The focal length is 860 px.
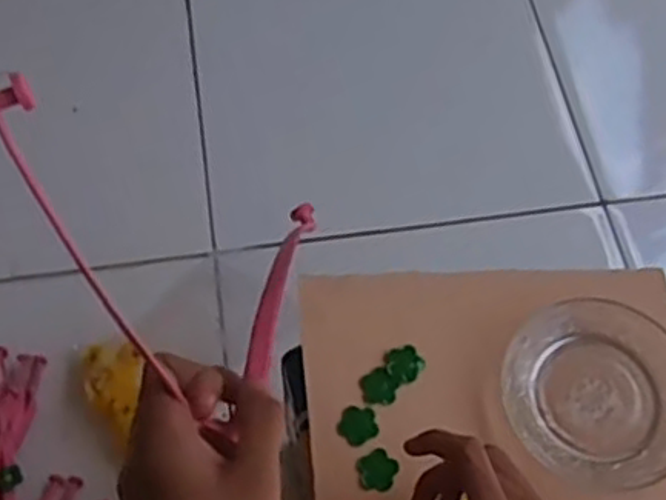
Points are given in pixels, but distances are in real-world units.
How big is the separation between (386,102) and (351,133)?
0.183 feet

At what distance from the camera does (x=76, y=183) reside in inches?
33.16

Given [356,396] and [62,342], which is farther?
[62,342]

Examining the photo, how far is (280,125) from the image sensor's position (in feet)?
2.99

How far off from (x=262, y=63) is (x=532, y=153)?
0.31 metres

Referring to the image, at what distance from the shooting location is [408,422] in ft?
1.70

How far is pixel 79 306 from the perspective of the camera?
79.8 cm

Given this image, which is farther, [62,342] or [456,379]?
[62,342]

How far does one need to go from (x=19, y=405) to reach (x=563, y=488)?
1.503 ft

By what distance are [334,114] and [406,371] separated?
460 mm

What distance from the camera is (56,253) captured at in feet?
2.67

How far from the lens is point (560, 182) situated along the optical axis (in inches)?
35.02

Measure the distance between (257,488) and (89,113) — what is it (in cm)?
67.0

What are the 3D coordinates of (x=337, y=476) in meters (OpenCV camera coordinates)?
(0.003, 0.131, 0.504)

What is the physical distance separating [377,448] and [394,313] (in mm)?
85

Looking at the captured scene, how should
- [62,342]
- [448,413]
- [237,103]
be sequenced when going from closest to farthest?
[448,413]
[62,342]
[237,103]

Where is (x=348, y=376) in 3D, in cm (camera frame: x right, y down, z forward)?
(0.9, 7.7, 52.8)

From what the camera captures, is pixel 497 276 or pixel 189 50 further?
pixel 189 50

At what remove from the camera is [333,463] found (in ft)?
1.66

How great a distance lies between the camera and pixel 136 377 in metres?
0.77

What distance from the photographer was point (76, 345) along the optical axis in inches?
30.99

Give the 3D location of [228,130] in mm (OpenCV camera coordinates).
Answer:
(-110, -126, 895)

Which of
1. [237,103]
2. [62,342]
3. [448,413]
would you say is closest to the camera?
[448,413]
